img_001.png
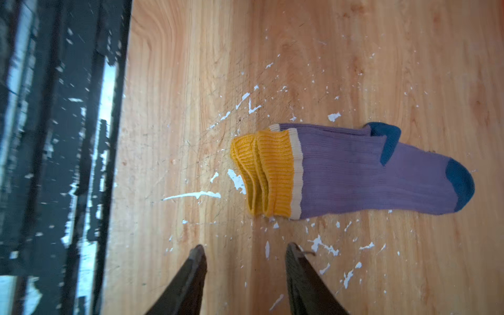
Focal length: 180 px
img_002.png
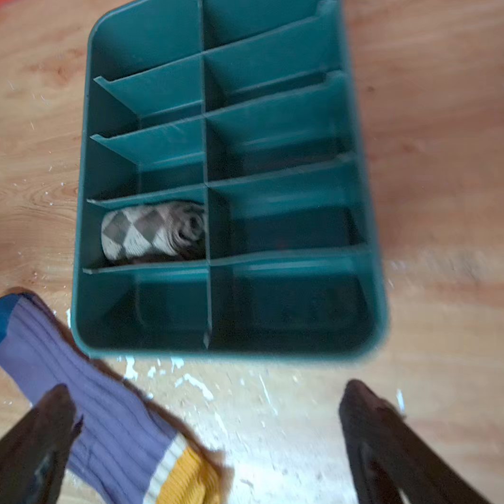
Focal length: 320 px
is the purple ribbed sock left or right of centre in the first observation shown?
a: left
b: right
b
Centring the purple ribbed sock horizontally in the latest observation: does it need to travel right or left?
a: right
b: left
a
